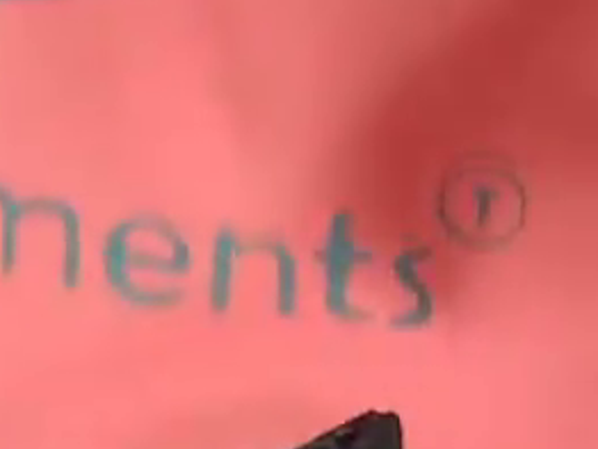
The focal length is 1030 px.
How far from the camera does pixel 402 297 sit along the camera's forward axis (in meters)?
0.165

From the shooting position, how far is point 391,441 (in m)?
0.127

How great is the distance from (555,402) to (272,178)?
0.191ft

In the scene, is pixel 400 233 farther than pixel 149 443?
No

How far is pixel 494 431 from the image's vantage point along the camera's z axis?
16.7 centimetres

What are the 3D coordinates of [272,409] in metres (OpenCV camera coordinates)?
(-0.004, 0.031, 0.176)

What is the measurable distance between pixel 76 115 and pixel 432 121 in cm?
5.6

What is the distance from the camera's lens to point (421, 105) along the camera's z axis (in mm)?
156

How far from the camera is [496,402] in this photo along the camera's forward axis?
166mm

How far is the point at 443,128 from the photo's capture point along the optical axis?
6.15 inches

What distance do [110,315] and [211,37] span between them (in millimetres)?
50

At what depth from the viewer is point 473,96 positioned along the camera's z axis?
154 millimetres

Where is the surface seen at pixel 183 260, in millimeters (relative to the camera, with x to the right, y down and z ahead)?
(-18, 6, 172)

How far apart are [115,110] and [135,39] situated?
0.46 inches

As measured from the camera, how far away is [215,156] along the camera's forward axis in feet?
0.545

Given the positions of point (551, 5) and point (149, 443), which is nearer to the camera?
point (551, 5)

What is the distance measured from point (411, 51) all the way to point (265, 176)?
0.030 metres

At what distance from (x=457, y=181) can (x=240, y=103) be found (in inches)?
1.39

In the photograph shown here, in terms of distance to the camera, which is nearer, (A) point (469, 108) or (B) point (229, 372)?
(A) point (469, 108)

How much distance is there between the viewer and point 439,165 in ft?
0.518

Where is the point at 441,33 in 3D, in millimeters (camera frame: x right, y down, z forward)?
(21, -28, 153)
